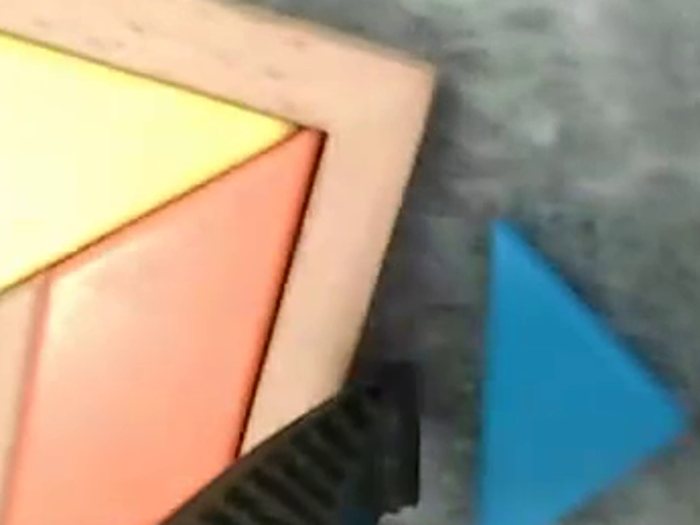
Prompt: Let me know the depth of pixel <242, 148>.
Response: 10.8 cm

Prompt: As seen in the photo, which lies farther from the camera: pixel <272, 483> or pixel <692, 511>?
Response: Pixel <692, 511>

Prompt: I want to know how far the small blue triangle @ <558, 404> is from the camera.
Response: 11.7 cm

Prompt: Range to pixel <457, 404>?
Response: 12.4 cm

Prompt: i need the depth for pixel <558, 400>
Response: 11.7 cm

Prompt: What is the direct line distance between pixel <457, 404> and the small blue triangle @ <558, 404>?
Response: 1.4 cm

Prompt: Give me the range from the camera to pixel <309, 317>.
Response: 11.4 cm

